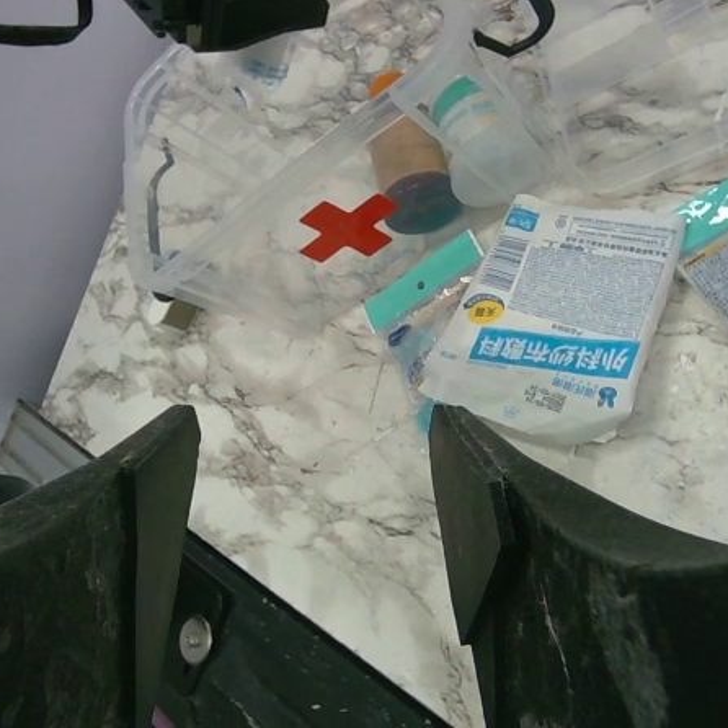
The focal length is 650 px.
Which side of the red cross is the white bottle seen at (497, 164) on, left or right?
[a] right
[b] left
a
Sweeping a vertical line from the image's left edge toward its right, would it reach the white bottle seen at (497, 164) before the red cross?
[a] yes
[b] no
b
